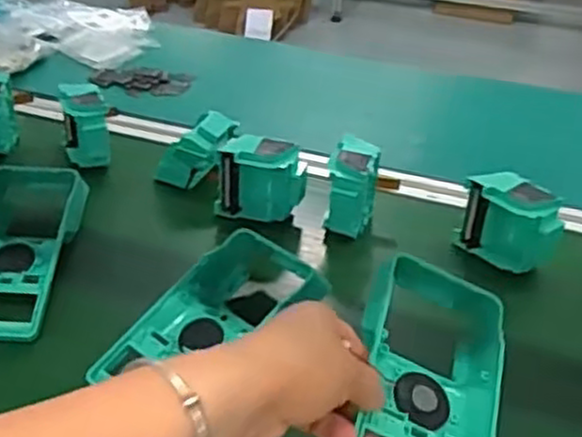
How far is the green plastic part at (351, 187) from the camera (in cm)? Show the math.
Edge pixels: (357, 137), (343, 236)
True size: about 9.3 cm
Apparent size = sqrt((357 - 343)^2 + (236 - 137)^2) = 100 px
Focal length: about 730 px
Distance from the camera = focal length * true size / apparent size = 730 * 9.3 / 100 = 67.9 cm
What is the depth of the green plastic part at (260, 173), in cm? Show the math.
Edge pixels: (218, 178), (307, 178)
True size: about 8.4 cm
Apparent size = 307 - 218 = 89 px
Distance from the camera = focal length * true size / apparent size = 730 * 8.4 / 89 = 68.9 cm
